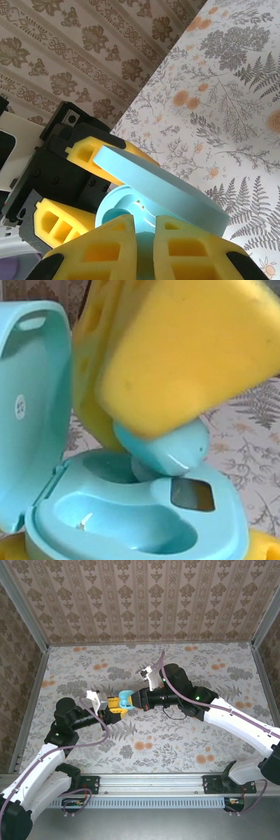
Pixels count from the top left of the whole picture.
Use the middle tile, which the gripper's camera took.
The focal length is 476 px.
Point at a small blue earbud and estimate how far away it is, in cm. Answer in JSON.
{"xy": [167, 449], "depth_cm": 9.4}
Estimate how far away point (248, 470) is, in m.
0.533
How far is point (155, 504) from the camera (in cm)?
8.6
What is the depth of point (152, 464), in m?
0.096
